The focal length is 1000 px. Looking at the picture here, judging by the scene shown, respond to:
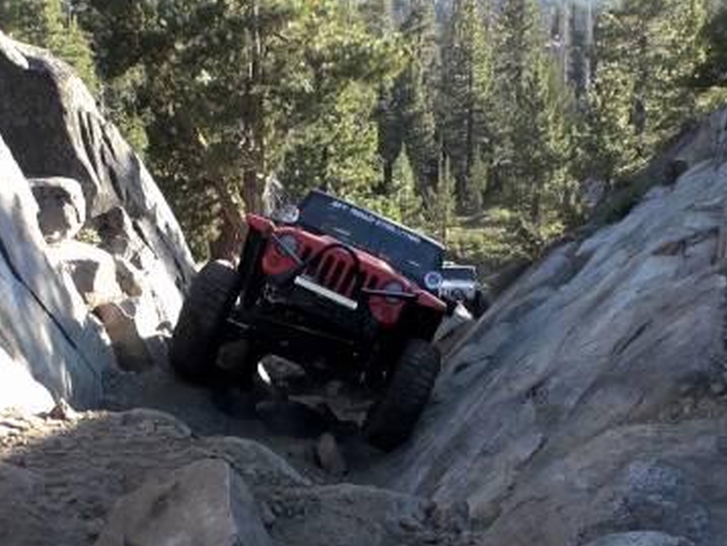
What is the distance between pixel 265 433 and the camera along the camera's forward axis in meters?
10.1

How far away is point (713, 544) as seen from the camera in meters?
4.24

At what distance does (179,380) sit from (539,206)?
1363 inches

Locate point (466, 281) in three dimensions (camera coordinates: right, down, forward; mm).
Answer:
(2021, 165, 19880)

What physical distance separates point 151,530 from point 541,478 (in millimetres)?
2294

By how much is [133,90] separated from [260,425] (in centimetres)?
1522

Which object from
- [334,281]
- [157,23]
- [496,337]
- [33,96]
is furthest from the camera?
[157,23]

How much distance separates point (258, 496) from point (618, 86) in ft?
105

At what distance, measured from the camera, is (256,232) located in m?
9.54

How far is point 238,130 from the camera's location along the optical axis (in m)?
21.8

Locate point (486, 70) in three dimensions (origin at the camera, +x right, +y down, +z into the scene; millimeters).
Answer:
(8485, -14087, 70330)

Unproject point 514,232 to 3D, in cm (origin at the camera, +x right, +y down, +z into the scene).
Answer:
(616, -165, 4120)

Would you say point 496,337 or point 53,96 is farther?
point 53,96

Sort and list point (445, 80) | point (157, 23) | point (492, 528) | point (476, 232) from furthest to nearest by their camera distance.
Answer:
point (445, 80) → point (476, 232) → point (157, 23) → point (492, 528)

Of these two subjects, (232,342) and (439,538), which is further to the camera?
(232,342)

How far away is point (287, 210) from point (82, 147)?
23.0 feet

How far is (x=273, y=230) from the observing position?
937 centimetres

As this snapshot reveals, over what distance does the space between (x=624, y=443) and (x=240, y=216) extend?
18974 millimetres

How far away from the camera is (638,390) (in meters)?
6.22

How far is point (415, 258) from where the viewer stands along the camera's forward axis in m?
10.6

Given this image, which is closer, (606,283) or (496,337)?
(606,283)

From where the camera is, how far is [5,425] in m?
5.81

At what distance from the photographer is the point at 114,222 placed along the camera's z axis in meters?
15.9
